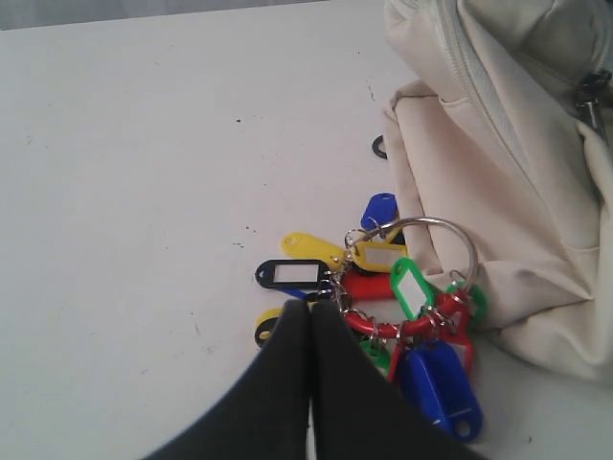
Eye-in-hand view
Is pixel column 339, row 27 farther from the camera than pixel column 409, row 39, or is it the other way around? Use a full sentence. Given pixel column 339, row 27 and pixel column 409, row 39, the farther one from the lens is pixel column 339, row 27.
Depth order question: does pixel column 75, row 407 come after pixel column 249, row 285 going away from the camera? No
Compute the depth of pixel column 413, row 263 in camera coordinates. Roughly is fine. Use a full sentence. The camera depth at pixel column 413, row 263 is 0.28 m.
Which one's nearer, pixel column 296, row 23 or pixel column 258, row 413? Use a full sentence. Comparing pixel column 296, row 23 with pixel column 258, row 413, the nearer to the camera is pixel column 258, row 413.
